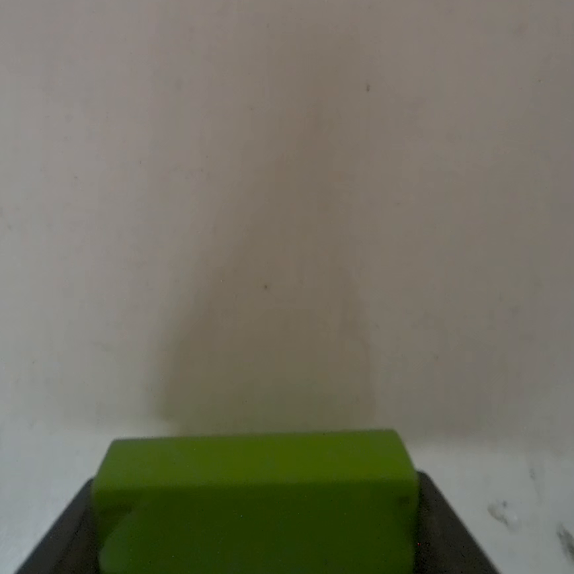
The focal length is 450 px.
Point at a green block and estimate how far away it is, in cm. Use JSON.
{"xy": [248, 524], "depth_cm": 8.0}
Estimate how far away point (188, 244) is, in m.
0.113
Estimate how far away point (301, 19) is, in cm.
11.4
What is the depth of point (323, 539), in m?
0.080
